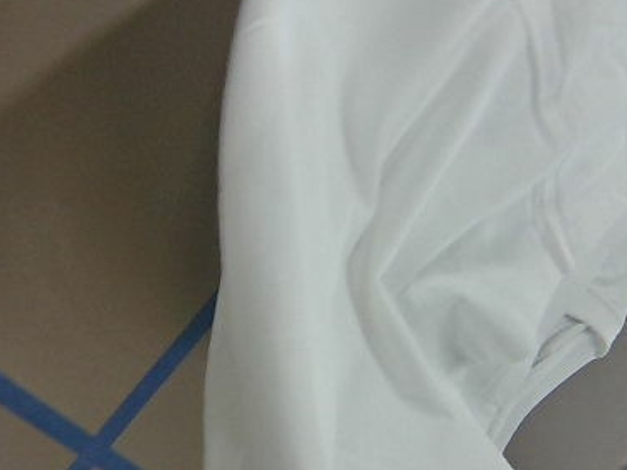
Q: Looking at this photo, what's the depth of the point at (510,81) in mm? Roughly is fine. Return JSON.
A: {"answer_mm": 420}
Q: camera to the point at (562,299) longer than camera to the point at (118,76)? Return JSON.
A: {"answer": true}
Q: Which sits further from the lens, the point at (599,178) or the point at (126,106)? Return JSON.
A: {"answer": "point at (599,178)"}
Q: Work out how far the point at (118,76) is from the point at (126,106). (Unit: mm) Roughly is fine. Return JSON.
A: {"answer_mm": 12}
